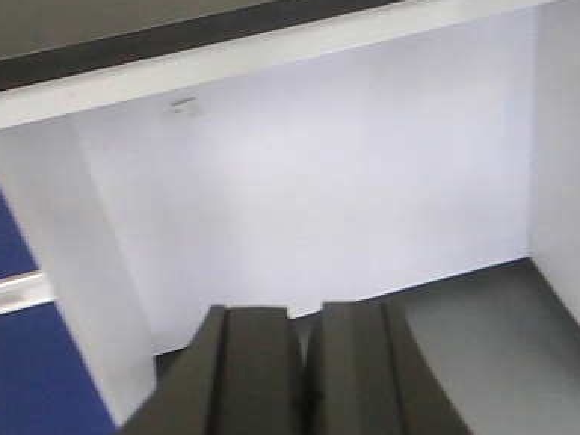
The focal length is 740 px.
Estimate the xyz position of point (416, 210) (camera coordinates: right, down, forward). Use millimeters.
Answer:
(208, -11, 1216)

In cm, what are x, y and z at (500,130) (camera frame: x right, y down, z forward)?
(33.1, -13.6, 115.0)

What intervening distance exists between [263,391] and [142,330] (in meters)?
1.092

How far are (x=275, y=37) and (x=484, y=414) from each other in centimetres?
76.4

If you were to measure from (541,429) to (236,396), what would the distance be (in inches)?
43.20

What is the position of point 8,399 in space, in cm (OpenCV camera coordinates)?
(-28.7, 18.5, 78.4)

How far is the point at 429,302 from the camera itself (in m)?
1.304

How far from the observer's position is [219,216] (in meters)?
1.131

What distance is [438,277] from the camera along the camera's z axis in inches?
52.11

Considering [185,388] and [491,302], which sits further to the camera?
[491,302]

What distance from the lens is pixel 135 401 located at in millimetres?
962

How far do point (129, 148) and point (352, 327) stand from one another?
0.950 m

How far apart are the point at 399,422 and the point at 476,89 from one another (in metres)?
1.060

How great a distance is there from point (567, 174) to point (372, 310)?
1041 millimetres

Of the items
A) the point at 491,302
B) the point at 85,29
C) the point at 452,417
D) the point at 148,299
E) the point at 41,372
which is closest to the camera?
the point at 452,417

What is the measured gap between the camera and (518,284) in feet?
4.264

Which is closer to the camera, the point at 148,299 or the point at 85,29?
the point at 85,29

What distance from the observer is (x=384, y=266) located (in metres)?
1.280

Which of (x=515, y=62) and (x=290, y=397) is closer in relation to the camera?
(x=290, y=397)

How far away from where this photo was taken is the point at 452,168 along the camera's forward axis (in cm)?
117.7

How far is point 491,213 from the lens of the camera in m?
1.256

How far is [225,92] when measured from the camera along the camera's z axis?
1002mm

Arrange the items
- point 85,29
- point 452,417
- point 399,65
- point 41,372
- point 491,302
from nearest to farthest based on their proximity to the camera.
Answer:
point 452,417 → point 85,29 → point 41,372 → point 399,65 → point 491,302
